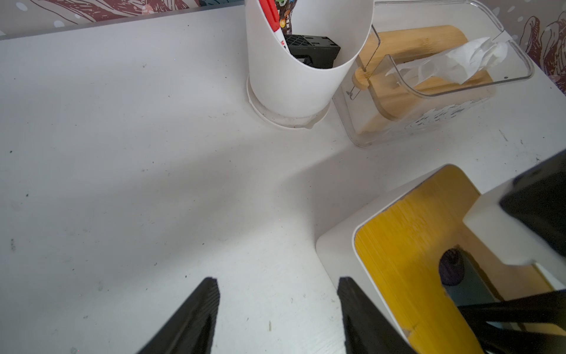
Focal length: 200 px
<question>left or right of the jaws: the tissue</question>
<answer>right</answer>
